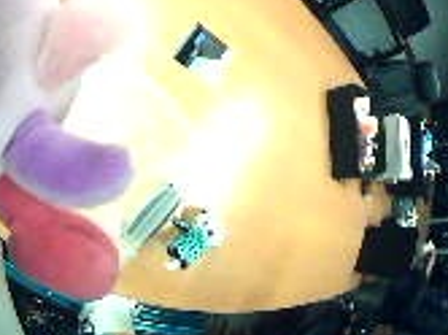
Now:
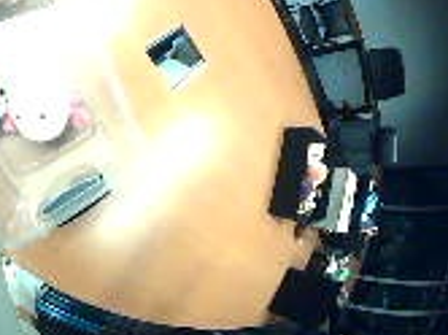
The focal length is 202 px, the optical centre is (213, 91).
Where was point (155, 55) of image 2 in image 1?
[183, 58]
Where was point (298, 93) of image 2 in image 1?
[327, 53]
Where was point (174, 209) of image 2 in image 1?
[243, 197]
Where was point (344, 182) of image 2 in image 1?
[396, 128]
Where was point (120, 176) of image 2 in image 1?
[186, 180]
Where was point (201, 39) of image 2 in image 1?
[219, 30]
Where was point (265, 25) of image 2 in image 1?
out of view
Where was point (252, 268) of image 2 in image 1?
[329, 236]
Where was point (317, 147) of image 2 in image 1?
[361, 101]
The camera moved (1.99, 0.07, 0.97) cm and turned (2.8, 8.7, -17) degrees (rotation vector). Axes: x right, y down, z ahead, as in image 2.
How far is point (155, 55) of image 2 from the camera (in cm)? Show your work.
Same point in image 1: (183, 58)
Lens distortion: small
Without the rotation = (183, 58) rotated by (-2.8, -8.7, 17) degrees = (161, 55)
Disparity in x = 161 − 155 = 6 px, too small to triangulate
Depth by eye ≈ 54.3 cm
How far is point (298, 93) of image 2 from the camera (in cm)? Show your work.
Same point in image 1: (327, 53)
Lens distortion: too large to triangulate
Depth by eye ≈ 106.8 cm
